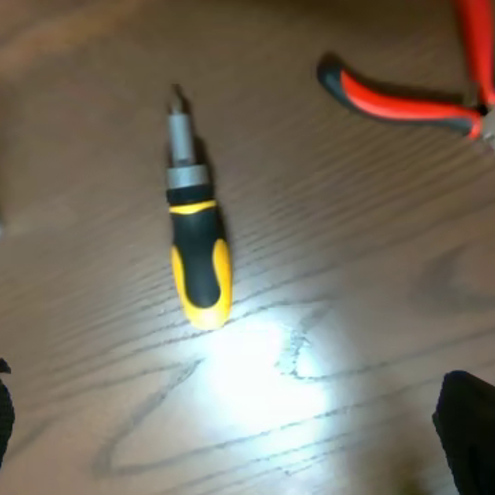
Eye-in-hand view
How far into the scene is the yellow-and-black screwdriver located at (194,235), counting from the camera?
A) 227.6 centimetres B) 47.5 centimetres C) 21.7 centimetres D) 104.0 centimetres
C
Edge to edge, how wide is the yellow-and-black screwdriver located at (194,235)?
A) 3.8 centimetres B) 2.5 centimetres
B
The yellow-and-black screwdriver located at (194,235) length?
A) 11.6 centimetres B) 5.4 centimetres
A
